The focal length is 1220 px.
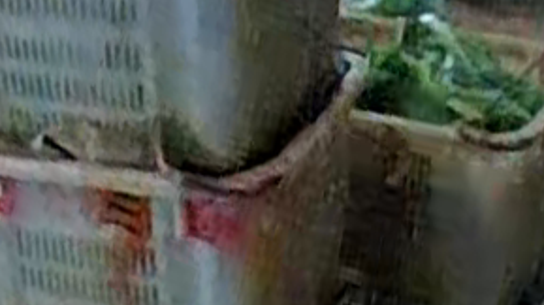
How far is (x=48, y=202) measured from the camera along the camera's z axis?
4.192 ft

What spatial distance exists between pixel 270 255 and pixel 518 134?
24.30 inches

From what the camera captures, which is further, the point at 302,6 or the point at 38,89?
the point at 302,6

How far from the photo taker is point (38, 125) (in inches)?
49.53

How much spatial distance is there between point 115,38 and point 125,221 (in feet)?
0.65

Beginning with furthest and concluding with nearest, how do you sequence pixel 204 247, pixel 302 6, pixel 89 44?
1. pixel 302 6
2. pixel 204 247
3. pixel 89 44

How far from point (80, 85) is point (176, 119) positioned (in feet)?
0.34

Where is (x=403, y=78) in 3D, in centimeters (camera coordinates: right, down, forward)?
(20.3, -11.5, 188.1)

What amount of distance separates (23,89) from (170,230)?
21.1cm

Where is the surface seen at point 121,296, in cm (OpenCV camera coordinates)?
(-16.2, 15.4, 131.6)

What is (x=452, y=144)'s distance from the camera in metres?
1.78

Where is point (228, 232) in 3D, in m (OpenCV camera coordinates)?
(-0.047, 0.086, 1.324)

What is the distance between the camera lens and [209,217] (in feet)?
4.25

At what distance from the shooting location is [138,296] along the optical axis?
1321 millimetres

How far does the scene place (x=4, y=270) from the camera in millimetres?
1354

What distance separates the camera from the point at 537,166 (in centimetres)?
202.9

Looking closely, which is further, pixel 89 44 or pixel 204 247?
pixel 204 247

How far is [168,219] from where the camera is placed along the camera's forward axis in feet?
4.18

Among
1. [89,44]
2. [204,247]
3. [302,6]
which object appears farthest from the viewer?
[302,6]

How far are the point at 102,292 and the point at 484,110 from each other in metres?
0.76

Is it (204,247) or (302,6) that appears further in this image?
(302,6)

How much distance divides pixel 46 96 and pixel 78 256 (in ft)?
0.59

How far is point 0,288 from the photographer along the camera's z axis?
1.37 meters
